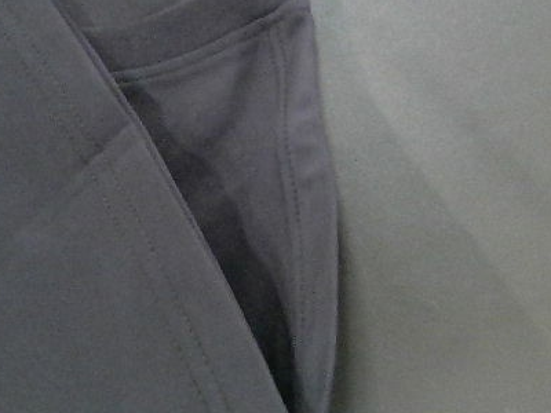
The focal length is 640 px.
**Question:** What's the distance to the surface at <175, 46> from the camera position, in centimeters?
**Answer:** It's 20.9 centimeters away.

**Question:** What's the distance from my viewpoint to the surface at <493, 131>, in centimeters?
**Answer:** I'd estimate 19.7 centimeters.

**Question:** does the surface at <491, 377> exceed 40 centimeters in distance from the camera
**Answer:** No.

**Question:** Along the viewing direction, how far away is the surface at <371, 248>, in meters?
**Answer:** It's 0.200 meters away.

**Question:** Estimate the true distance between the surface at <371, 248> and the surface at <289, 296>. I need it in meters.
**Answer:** Best guess: 0.029 meters.

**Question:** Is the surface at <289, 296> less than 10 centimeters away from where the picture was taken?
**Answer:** No.

